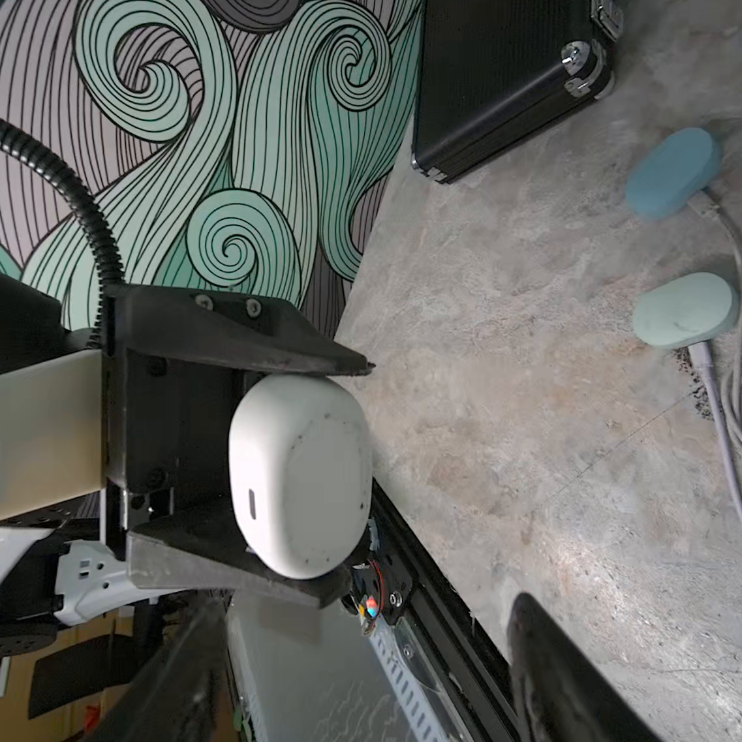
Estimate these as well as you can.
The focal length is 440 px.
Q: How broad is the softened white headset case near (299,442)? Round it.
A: Best guess: 4 centimeters.
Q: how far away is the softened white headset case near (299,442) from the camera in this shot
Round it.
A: The depth is 12 centimeters.
